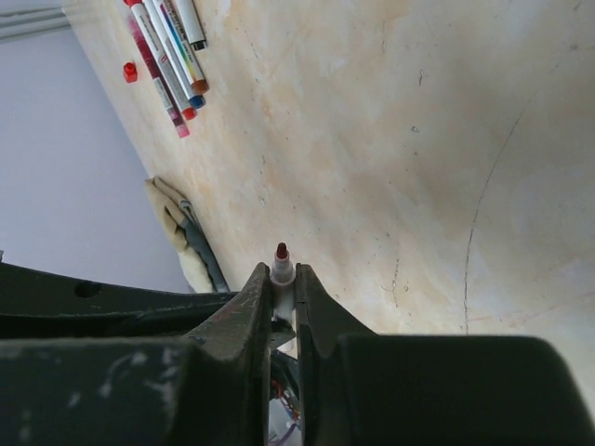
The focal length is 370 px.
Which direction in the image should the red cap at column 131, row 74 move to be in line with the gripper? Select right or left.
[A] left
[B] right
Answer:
B
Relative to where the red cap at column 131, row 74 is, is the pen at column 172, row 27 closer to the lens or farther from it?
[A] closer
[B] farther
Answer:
A
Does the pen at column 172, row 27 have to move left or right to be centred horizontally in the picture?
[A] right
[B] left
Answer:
A
